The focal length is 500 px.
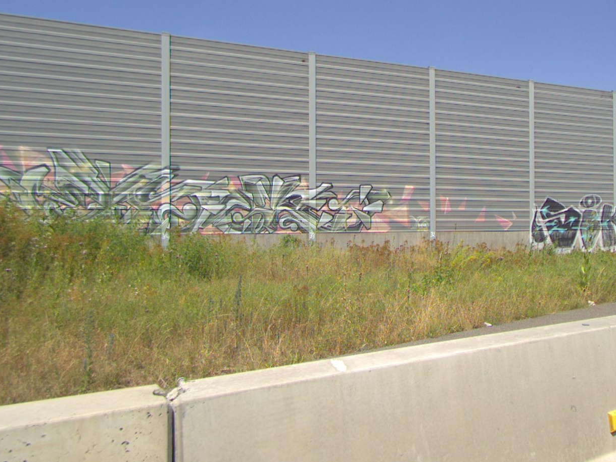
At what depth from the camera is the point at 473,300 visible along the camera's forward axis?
7.56 meters

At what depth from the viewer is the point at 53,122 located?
12.1 meters

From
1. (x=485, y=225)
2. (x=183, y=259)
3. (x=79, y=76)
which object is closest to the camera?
(x=183, y=259)

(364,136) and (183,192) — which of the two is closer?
(183,192)

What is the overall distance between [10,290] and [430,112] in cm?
1220

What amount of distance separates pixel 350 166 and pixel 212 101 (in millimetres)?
4303

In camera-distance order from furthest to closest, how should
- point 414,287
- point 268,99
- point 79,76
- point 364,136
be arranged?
point 364,136
point 268,99
point 79,76
point 414,287

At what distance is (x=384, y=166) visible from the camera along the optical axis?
15001mm

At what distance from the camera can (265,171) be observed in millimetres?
13822

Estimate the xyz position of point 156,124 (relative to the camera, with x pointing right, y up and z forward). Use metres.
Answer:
(-3.87, 2.62, 12.92)

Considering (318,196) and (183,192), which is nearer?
(183,192)

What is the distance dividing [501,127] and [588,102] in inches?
165

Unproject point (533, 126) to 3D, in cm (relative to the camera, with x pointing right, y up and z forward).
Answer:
(784, 350, 1670)

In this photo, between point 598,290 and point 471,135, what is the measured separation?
7841 mm

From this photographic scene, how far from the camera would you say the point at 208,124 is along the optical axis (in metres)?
13.3

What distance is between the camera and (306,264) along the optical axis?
11.2m

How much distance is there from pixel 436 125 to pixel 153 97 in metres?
8.45

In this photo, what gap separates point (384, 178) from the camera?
14976mm

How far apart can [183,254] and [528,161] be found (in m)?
12.5

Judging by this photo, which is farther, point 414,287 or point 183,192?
point 183,192

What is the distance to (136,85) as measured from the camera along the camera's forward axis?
12690 millimetres

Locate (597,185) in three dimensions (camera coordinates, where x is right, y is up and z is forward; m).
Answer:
(10.72, 1.61, 17.73)

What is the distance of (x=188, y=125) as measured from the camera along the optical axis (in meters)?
13.1
